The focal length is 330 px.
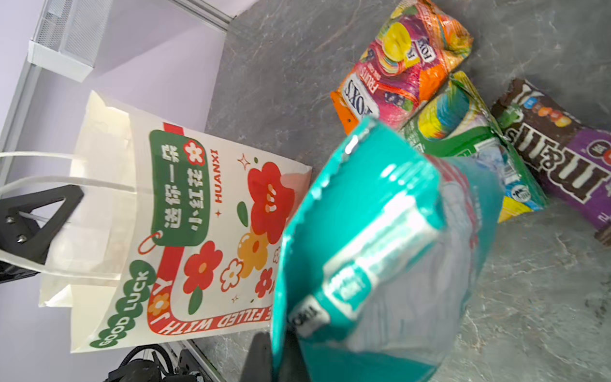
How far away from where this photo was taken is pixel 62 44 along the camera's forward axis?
51.6 cm

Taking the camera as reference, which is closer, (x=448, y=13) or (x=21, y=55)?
(x=448, y=13)

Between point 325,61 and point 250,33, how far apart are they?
0.318 metres

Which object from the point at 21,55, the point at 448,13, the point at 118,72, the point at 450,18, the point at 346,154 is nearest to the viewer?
the point at 346,154

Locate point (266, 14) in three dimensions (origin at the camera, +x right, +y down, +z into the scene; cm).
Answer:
(-8.6, -35.9, 67.5)

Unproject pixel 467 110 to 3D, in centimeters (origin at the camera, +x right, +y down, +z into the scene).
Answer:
(13.4, -6.5, 28.6)

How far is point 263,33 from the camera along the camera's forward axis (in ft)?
2.204

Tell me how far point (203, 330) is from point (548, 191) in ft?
1.043

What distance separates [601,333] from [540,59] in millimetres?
192

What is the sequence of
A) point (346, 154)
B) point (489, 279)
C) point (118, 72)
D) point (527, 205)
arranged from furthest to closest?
point (118, 72) > point (489, 279) > point (527, 205) > point (346, 154)

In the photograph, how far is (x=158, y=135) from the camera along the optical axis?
10.25 inches

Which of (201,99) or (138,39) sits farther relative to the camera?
(201,99)

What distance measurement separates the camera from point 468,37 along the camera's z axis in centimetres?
30.9

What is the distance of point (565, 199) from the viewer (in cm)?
24.0

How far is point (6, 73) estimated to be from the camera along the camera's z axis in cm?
58.2

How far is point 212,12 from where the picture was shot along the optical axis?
83.7 centimetres

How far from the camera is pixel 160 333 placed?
284mm

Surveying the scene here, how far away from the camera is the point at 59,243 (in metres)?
0.301

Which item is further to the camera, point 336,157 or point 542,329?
point 542,329

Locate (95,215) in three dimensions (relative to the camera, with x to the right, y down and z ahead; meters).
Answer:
(-0.205, 0.022, 0.299)

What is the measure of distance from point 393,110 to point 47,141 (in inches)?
27.71

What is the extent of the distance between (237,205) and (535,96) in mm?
263

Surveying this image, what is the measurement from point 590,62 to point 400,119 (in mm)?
143
